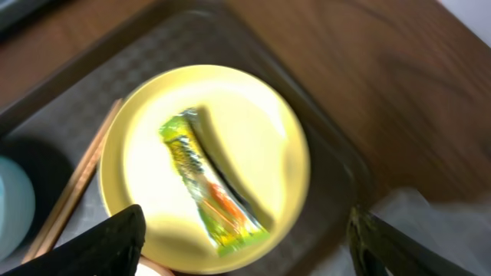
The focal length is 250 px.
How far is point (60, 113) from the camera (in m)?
0.239
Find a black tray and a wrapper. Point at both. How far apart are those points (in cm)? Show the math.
Black tray: pixel (186, 31), depth ~ 25.8 cm
Wrapper: pixel (235, 231), depth ~ 22.4 cm
Gap across the image ~ 20.1 cm
Depth gap = 25.8 - 22.4 = 3.4 cm
Total distance = sqrt(gap across the image**2 + depth gap**2) = sqrt(20.1**2 + 3.4**2) = 20.4 cm
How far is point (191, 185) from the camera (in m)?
0.227
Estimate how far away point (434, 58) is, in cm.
27.5
